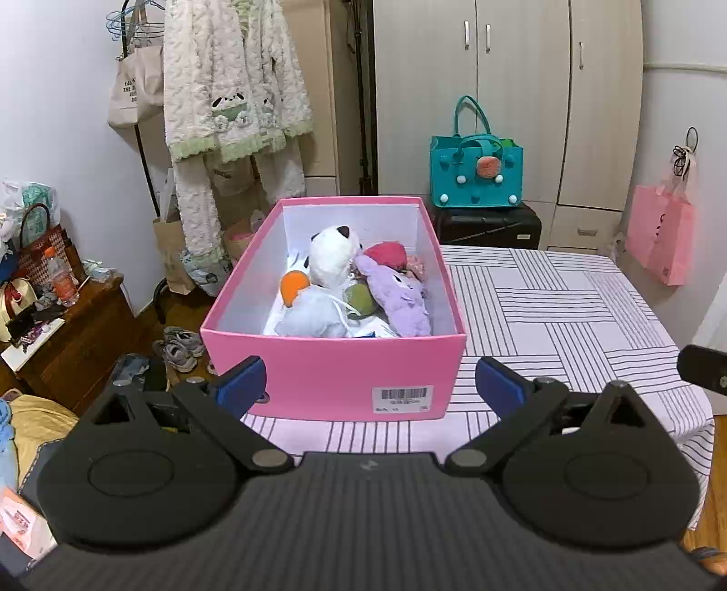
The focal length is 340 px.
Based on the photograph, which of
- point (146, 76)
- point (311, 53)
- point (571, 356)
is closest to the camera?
point (571, 356)

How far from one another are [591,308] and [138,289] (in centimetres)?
159.3

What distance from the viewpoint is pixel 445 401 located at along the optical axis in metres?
0.272

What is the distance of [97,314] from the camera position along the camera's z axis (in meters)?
0.733

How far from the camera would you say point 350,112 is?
127.0cm

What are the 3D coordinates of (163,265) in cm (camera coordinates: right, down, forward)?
(-96.2, -7.0, 140.7)

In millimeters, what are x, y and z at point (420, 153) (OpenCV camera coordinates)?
(190, -441, 1121)

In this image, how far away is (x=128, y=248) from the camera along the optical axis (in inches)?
46.79

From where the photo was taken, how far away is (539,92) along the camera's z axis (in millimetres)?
934

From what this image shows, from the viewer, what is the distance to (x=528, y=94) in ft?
3.105

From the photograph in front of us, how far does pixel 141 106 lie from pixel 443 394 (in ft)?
4.217

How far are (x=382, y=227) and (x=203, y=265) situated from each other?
708 mm

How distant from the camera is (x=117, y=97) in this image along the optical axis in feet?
2.976

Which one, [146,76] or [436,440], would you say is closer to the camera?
[436,440]

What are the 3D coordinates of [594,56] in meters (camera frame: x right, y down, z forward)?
(0.822, -0.803, 0.802)

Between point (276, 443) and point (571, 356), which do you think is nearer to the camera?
point (276, 443)

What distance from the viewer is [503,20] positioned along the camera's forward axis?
0.810m

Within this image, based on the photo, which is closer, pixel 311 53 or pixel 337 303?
pixel 337 303

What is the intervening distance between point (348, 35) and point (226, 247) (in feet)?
3.200

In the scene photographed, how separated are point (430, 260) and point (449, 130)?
0.861m

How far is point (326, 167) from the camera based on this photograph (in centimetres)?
130.4

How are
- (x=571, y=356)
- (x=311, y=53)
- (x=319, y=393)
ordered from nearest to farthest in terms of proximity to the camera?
(x=319, y=393)
(x=571, y=356)
(x=311, y=53)

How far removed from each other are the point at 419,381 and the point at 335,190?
1198mm
